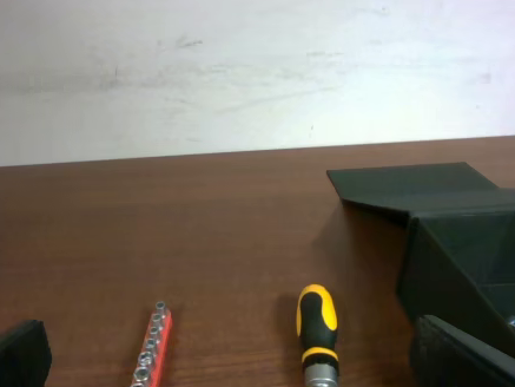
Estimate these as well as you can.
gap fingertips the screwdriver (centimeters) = 21
